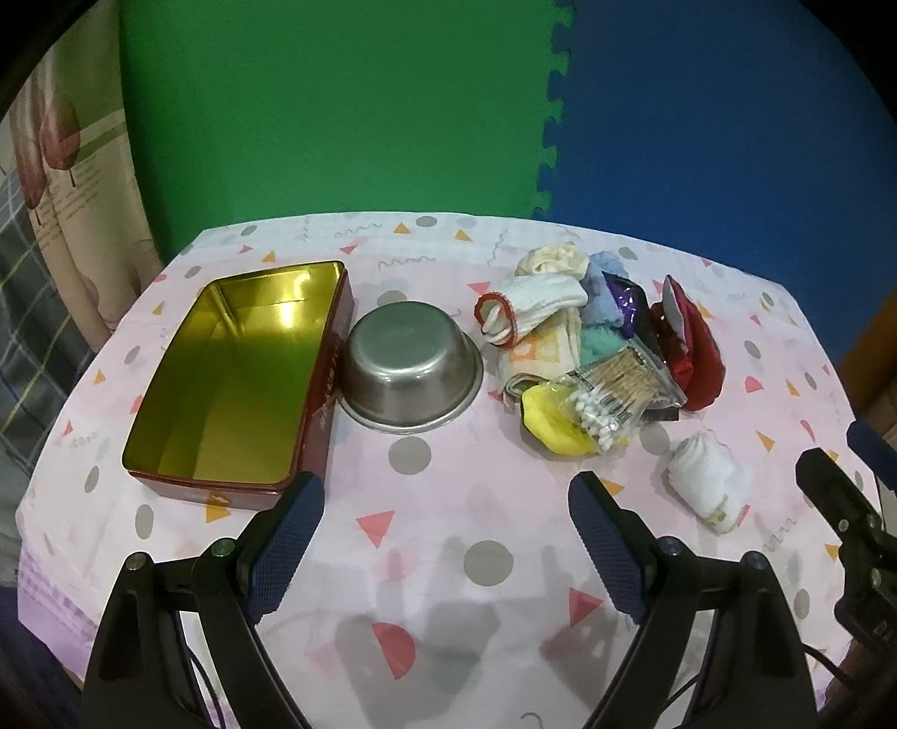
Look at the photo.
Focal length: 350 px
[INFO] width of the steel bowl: 4.7 in
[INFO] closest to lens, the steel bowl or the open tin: the steel bowl
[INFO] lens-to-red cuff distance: 9.8 in
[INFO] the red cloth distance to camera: 9.1 in
